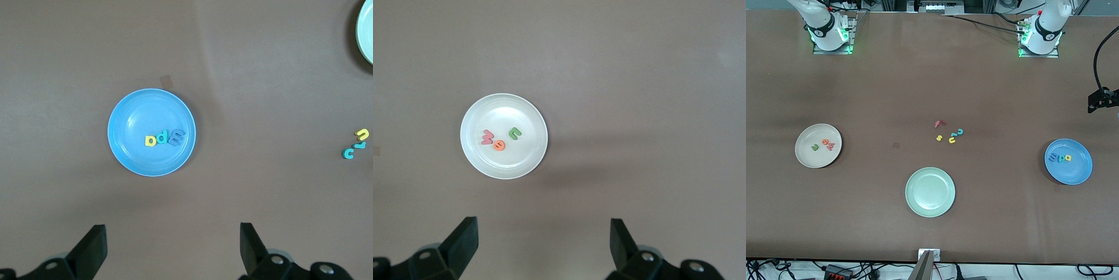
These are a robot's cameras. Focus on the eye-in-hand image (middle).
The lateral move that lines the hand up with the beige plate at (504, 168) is 12.2 centimeters to the left.
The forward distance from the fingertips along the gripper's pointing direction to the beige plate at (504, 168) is 37.7 centimeters.
